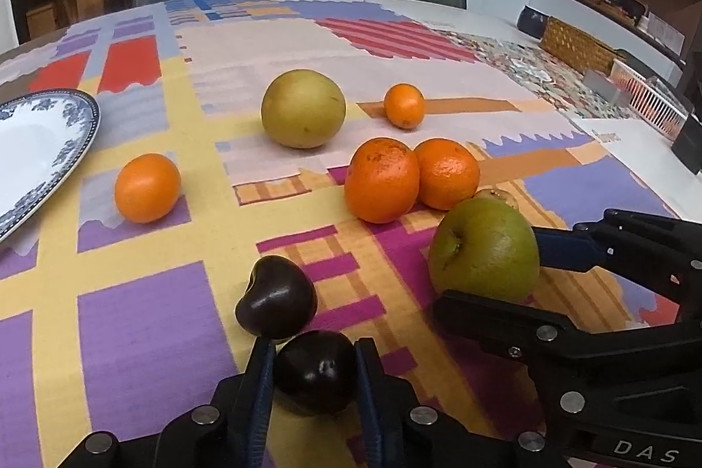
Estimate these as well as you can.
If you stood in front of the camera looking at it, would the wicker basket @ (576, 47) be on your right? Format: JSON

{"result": "no"}

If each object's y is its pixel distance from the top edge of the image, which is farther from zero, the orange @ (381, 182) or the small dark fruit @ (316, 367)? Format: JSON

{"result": "the small dark fruit"}

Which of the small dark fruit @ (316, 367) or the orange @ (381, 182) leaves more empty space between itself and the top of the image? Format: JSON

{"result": "the small dark fruit"}

